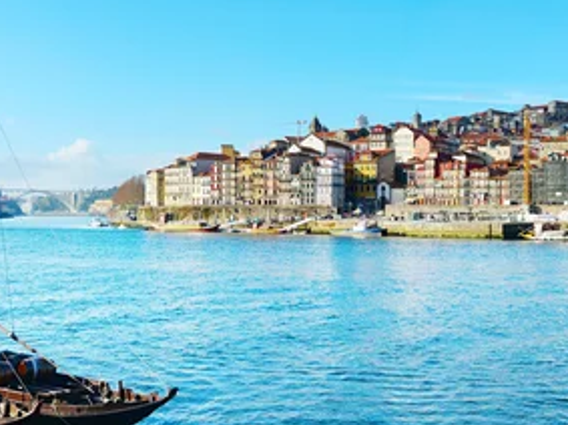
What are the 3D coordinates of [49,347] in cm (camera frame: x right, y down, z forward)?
(-669, 386, 2896)

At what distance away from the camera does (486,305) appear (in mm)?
38193

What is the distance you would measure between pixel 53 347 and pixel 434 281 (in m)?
24.1

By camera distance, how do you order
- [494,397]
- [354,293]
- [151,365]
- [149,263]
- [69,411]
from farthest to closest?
[149,263], [354,293], [151,365], [494,397], [69,411]

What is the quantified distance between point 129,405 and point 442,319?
61.5ft

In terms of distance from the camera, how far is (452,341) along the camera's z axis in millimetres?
28982

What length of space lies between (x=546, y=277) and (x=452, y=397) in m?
31.4

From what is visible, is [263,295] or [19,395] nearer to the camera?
[19,395]

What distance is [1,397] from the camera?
59.3ft

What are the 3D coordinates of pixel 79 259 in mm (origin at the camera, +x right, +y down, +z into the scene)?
(-14203, 3277, 70607)

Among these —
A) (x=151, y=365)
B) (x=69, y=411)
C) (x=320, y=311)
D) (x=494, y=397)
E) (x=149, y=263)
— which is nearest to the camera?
(x=69, y=411)

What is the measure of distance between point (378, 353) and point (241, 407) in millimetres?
7091

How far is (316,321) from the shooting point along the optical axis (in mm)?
34013

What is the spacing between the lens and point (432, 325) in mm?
32435

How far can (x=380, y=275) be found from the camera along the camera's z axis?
53.2 meters

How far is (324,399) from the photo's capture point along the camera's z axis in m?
21.3

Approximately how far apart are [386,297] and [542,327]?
33.6ft

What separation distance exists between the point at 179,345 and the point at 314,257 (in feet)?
133

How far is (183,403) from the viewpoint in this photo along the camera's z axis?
69.0 feet

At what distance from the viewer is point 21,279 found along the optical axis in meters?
53.3

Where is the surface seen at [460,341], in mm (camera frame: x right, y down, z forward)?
(5009, 3676, 29000)

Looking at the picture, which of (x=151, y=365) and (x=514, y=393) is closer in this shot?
(x=514, y=393)

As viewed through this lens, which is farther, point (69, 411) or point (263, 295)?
point (263, 295)
